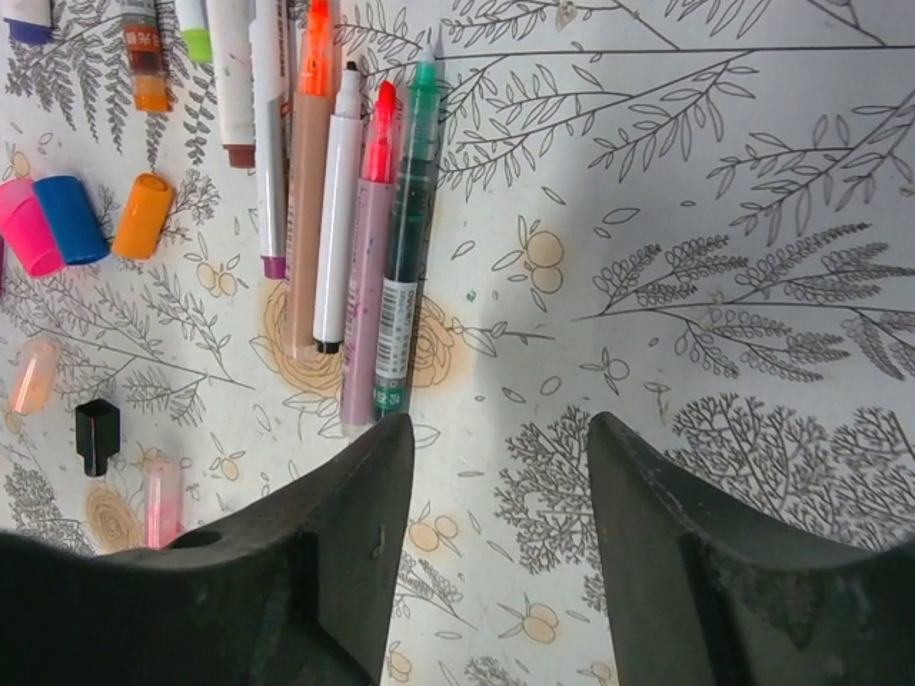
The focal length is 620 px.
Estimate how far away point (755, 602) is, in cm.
5.0
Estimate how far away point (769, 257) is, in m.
0.14
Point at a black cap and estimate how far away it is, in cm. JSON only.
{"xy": [97, 418], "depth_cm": 25.6}
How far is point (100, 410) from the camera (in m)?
0.26
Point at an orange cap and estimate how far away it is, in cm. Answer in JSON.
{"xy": [149, 203], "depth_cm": 21.1}
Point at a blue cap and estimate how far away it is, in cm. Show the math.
Pixel: (60, 193)
Edge pixels: (53, 177), (90, 263)
Span in pixels = sqrt((90 - 53)**2 + (263 - 177)**2) = 94 px
Actual span ~ 3.3 cm
Distance from the camera = focal length * actual span / span in pixels = 620 * 3.3 / 94 = 21.8 cm
